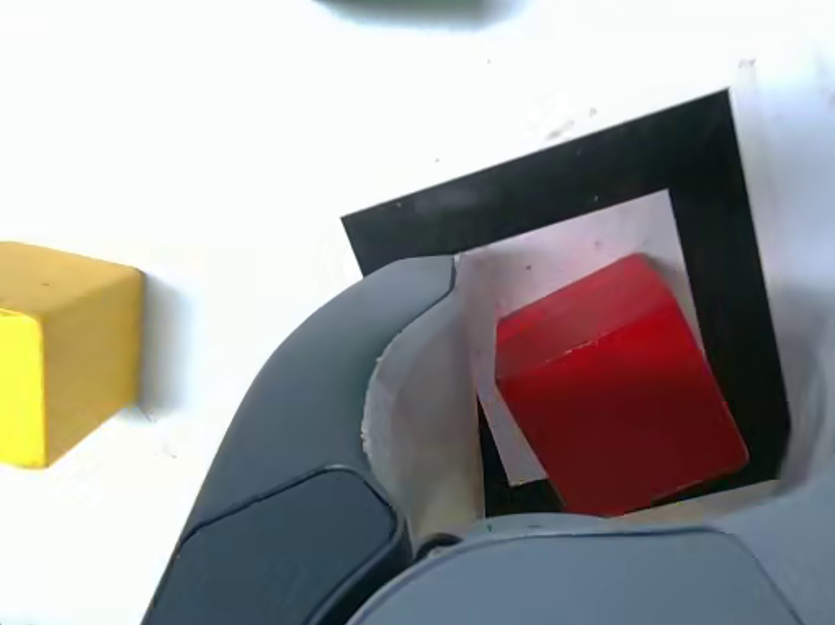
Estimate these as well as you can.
> gripper aperture needed for the red block?
a) 3.8 centimeters
b) 1.8 centimeters
a
> Camera distance of the yellow cube?
a) 26.4 centimeters
b) 13.5 centimeters
b
